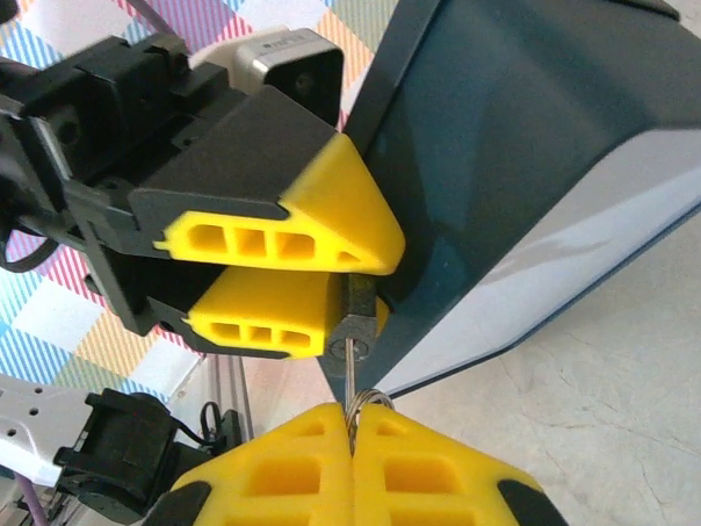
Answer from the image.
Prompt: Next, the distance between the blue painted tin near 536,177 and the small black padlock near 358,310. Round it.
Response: 5 centimetres.

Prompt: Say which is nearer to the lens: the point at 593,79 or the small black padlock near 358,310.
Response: The point at 593,79.

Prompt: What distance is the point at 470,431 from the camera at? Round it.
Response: 27 centimetres.

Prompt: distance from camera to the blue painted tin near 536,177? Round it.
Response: 11 centimetres.

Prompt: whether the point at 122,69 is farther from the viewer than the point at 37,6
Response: No.

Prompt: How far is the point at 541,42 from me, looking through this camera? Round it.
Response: 10 centimetres.

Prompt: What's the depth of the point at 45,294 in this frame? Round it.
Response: 62 centimetres.

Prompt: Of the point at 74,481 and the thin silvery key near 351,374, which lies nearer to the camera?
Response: The thin silvery key near 351,374.

